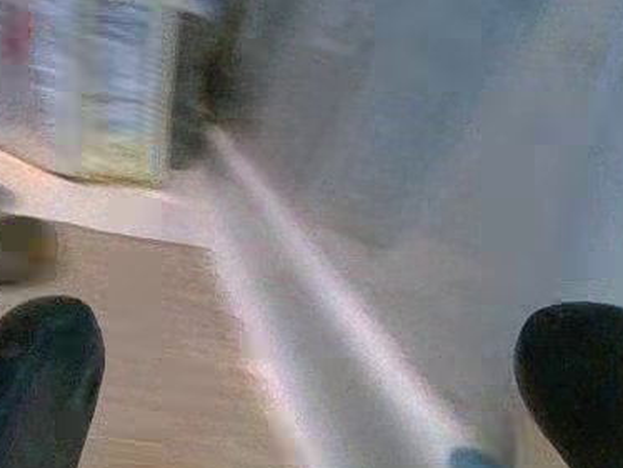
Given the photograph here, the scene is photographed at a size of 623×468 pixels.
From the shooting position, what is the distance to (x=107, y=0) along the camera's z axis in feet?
1.303

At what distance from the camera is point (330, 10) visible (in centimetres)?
31.6

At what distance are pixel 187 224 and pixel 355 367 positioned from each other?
0.221 meters

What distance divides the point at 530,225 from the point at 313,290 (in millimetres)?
104

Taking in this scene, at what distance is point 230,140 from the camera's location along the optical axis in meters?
0.536

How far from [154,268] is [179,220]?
96 mm

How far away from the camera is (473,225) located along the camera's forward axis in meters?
0.156

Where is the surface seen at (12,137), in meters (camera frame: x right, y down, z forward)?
(-0.201, -0.065, 0.444)

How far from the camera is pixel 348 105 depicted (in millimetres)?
262

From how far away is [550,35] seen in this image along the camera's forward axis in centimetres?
14.3

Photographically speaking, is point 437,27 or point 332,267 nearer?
point 437,27

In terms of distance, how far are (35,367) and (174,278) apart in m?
0.212

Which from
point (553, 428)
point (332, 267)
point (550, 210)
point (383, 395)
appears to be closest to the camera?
point (553, 428)

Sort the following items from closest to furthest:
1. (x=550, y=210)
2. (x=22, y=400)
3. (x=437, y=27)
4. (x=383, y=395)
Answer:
(x=22, y=400) → (x=550, y=210) → (x=383, y=395) → (x=437, y=27)

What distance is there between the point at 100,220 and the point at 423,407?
0.243 m

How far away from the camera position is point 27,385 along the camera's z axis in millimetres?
72

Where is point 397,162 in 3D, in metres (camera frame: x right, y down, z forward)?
(0.025, -0.021, 0.206)

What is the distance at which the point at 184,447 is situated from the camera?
168mm

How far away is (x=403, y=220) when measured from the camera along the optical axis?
0.193 metres

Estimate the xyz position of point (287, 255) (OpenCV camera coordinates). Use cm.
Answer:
(-1.0, 0.9, 27.1)

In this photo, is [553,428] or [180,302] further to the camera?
[180,302]

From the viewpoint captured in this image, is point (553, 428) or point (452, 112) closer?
point (553, 428)

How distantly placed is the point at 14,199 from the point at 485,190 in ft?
0.883
